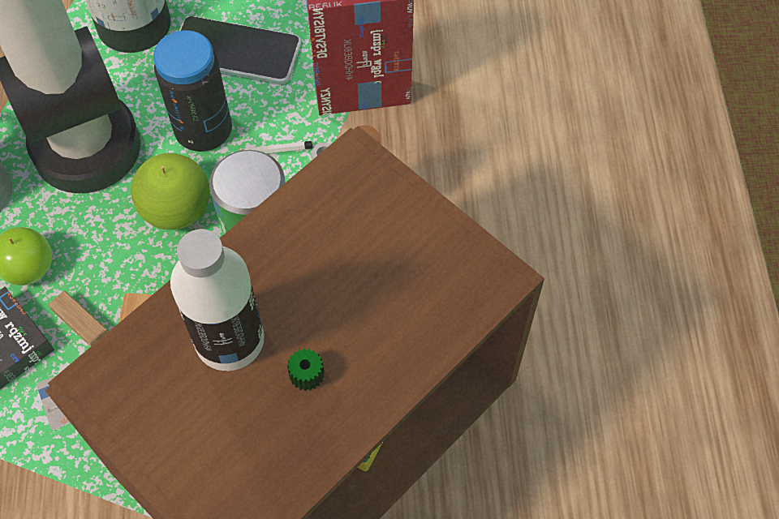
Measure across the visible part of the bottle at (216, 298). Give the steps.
True span ~ 5.3 cm
Edge pixels: (179, 309), (253, 289)
Apparent span = sqrt((253 - 179)**2 + (309 - 289)**2) = 77 px
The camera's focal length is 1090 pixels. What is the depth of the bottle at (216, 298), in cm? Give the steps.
Distance = focal length * true span / apparent span = 1090 * 5.3 / 77 = 75.0 cm
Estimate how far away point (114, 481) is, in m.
1.042
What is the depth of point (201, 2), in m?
1.311
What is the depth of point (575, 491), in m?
1.037
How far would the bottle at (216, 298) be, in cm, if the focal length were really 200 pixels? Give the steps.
Distance = focal length * true span / apparent span = 200 * 5.3 / 77 = 13.8 cm
